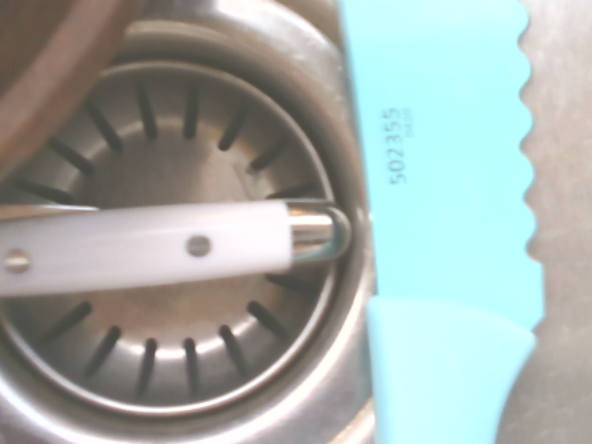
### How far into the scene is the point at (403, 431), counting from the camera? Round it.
17 cm

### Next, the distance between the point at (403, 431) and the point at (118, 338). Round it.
6 cm

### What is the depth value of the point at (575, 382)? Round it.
17 cm

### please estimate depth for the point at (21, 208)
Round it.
16 cm

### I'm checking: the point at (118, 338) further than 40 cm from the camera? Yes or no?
no

